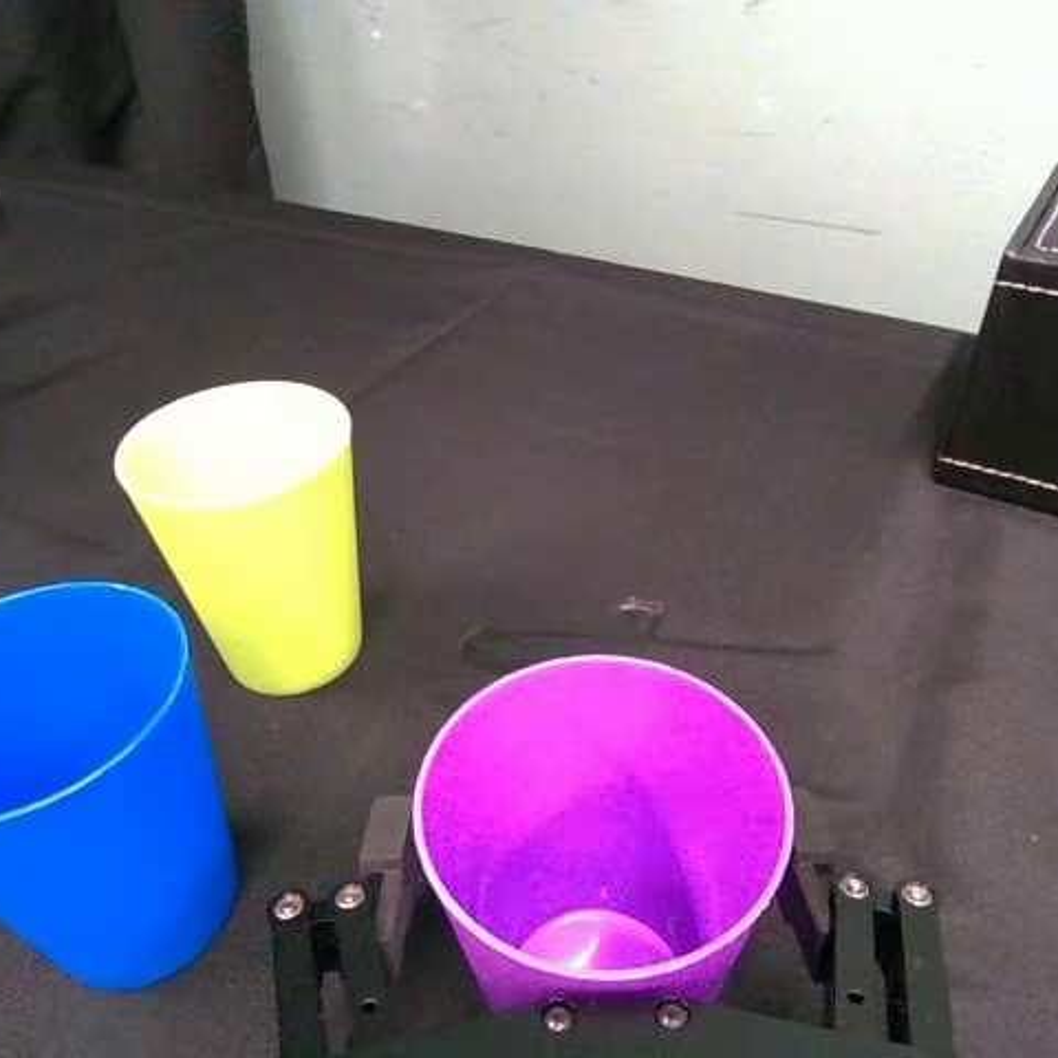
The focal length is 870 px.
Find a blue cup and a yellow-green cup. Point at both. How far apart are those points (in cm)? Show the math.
Blue cup: pixel (27, 748), depth ≈ 20.6 cm
Yellow-green cup: pixel (236, 472), depth ≈ 27.0 cm
Offset across the image ≈ 7.7 cm
Depth offset = 27.0 − 20.6 = 6.4 cm
Total distance = √(offset across the image² + depth offset²) = √(7.7² + 6.4²) = 10.0 cm
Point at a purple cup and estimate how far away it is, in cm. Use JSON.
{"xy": [605, 805], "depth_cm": 18.4}
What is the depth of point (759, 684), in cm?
27.1
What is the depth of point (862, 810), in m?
0.235
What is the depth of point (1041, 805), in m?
0.235
